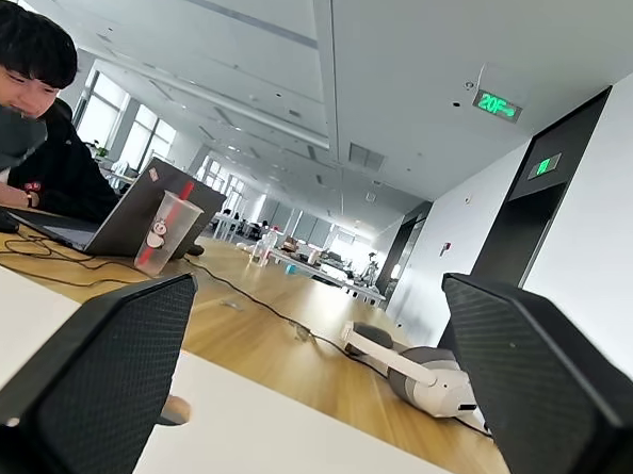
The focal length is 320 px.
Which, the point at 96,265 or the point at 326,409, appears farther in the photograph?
the point at 96,265

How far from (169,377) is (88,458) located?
0.03 meters

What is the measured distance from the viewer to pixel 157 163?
2.105 feet

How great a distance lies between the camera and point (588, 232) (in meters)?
1.47

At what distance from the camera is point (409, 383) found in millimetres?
524

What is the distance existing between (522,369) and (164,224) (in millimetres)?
712

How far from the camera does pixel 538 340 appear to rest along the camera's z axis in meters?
0.06

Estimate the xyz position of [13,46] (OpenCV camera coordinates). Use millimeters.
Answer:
(-554, -349, 613)

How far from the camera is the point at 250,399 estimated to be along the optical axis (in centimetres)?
35.2

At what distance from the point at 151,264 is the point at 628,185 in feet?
6.01

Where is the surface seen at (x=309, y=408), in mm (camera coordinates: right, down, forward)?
(-9, 211, 384)

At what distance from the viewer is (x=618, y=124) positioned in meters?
1.63

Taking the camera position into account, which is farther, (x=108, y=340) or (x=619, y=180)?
(x=619, y=180)

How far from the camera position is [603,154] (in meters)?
1.63

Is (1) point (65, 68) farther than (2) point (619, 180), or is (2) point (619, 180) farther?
(2) point (619, 180)

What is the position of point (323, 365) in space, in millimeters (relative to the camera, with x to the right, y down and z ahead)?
(12, 227, 552)

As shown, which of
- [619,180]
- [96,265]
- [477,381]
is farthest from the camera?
[619,180]

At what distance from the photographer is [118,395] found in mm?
63

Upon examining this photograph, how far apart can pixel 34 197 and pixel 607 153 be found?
228.7 cm

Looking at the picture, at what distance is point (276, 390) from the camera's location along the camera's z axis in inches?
15.74

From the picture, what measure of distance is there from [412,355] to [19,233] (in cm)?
74.6

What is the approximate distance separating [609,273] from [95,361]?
1.69m

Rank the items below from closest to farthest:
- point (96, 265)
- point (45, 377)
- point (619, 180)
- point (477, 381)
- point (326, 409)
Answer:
point (45, 377), point (477, 381), point (326, 409), point (96, 265), point (619, 180)
